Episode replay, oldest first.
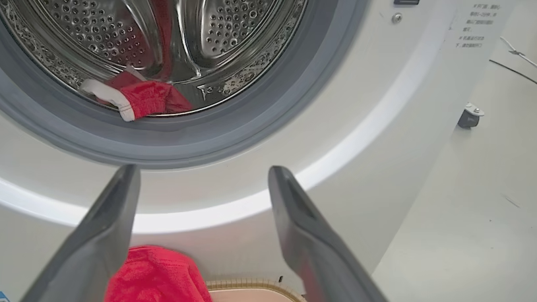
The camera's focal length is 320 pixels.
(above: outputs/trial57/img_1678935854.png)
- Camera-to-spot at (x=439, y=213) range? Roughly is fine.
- 0.82 m.
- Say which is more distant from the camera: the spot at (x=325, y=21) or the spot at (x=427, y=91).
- The spot at (x=427, y=91).
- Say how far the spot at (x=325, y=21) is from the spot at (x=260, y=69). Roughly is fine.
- 0.07 m.
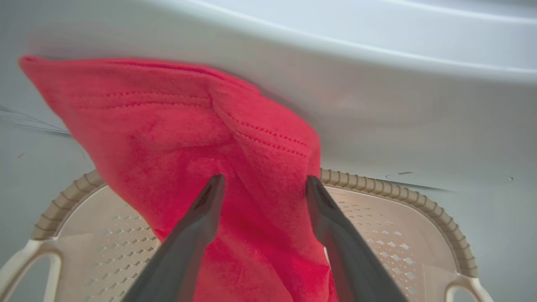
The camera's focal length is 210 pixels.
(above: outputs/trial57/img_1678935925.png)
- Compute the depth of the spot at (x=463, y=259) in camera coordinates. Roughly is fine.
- 0.13 m.
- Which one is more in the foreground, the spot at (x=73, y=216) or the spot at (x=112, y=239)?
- The spot at (x=73, y=216).
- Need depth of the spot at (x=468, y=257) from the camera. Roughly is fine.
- 0.13 m.
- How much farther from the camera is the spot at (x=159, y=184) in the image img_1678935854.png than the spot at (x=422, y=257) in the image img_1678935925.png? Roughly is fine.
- 0.17 m.
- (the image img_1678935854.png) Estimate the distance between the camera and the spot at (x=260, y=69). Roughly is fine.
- 0.30 m.
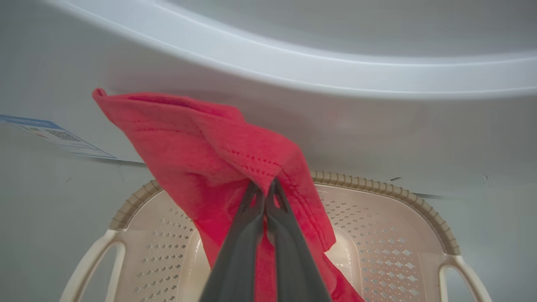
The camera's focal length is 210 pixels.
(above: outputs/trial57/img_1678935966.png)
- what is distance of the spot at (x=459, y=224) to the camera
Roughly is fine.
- 0.35 m.
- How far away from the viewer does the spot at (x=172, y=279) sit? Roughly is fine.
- 0.24 m.
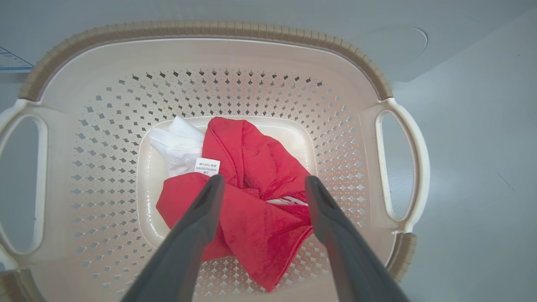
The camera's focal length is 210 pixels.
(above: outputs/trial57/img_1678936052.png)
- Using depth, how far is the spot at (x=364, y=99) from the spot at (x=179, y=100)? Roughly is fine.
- 0.20 m.
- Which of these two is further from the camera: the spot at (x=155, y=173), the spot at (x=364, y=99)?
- The spot at (x=155, y=173).
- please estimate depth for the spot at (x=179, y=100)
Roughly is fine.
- 0.23 m.
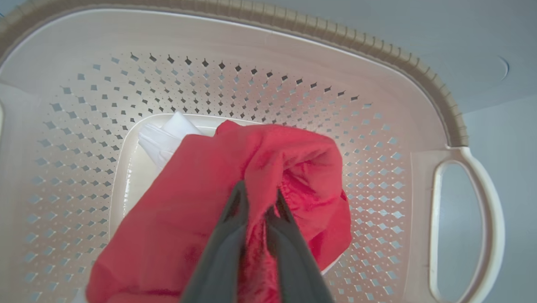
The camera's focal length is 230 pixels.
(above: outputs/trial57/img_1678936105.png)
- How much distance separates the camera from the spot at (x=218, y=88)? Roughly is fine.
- 0.20 m.
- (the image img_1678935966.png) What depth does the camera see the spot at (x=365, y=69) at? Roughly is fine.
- 0.11 m.
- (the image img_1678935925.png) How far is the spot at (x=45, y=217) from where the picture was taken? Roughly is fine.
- 0.11 m.
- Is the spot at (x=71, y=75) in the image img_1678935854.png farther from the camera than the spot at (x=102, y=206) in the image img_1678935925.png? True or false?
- True.
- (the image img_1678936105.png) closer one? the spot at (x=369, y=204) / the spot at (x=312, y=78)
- The spot at (x=312, y=78).
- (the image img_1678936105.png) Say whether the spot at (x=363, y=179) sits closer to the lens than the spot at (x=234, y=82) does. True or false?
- False.
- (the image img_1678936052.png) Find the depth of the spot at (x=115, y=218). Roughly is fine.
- 0.21 m.
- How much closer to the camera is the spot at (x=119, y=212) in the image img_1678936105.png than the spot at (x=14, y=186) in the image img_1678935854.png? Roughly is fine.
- 0.07 m.
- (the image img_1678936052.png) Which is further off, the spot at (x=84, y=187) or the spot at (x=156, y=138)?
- The spot at (x=156, y=138).
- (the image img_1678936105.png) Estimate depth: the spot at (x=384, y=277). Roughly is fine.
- 0.18 m.
